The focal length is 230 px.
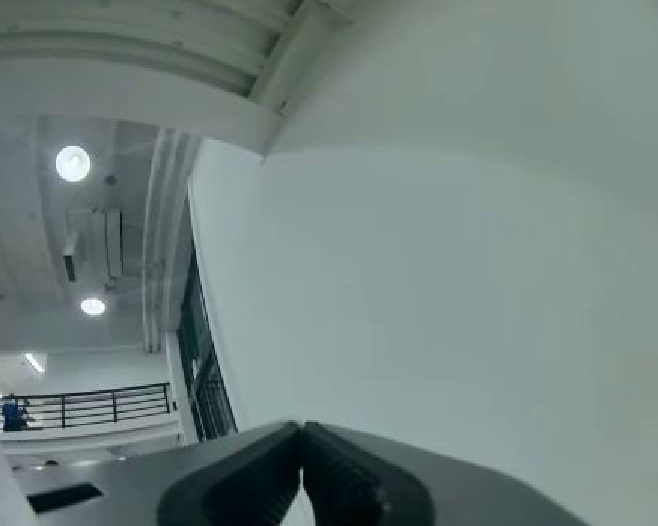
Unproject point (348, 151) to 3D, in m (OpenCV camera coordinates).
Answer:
(0.065, -0.350, 0.699)

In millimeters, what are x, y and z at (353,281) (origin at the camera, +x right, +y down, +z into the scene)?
(67, 49, 626)

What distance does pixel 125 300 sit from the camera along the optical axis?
15.108 ft

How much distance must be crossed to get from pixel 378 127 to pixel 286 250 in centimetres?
52.8

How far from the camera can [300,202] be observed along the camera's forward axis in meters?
0.850

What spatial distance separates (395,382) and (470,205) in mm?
423

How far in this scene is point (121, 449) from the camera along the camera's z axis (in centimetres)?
292.4

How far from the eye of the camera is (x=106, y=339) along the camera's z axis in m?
4.516

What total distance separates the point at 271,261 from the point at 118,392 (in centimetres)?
674.9

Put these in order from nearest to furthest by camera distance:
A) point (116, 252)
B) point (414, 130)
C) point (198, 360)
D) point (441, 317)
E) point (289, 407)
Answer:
point (441, 317), point (414, 130), point (289, 407), point (198, 360), point (116, 252)

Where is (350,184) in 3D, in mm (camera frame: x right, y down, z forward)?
(64, -234, 680)

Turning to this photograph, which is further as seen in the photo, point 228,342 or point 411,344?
point 228,342

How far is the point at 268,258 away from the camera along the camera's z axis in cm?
98.9

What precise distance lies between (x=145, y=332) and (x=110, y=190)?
12.742ft

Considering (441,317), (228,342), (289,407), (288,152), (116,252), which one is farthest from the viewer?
(116,252)

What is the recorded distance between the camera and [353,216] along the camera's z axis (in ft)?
2.152

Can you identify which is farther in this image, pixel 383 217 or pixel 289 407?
pixel 289 407

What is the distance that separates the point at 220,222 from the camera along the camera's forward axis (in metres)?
1.599

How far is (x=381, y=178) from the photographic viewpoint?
0.600 meters

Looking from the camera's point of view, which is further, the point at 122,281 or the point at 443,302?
the point at 122,281

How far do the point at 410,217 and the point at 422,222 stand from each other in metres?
0.033

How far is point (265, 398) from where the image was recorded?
2.955ft

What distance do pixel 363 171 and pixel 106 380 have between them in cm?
746.5
